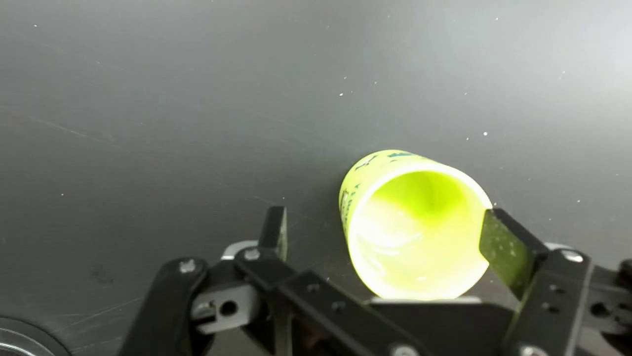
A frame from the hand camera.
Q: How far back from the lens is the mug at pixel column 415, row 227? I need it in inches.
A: About 11.8 in from the camera.
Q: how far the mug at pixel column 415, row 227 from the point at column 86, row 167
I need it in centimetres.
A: 27.3 cm or so.
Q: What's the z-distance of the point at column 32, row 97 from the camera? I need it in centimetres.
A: Depth: 28.5 cm.
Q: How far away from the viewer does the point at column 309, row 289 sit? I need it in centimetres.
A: Estimated at 9.2 cm.
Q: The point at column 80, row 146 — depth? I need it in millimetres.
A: The depth is 292 mm.
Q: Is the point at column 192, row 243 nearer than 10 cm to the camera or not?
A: no
